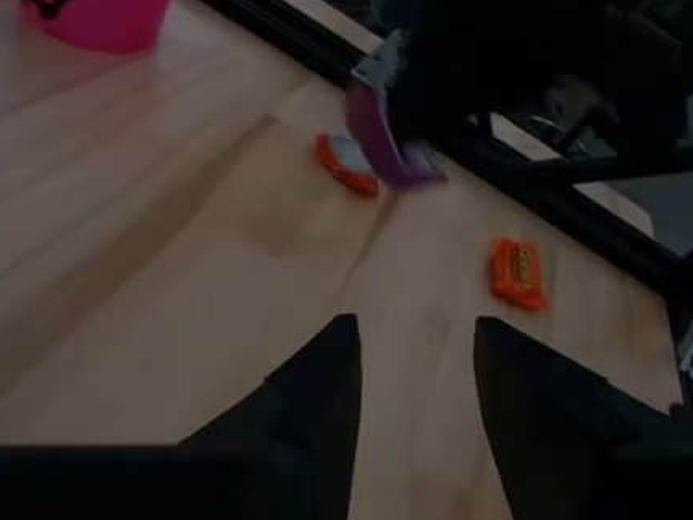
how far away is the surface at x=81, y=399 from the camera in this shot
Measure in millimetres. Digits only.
269

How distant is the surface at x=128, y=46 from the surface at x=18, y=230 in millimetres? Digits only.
221

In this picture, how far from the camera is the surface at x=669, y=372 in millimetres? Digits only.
492

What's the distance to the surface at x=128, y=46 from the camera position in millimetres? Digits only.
458

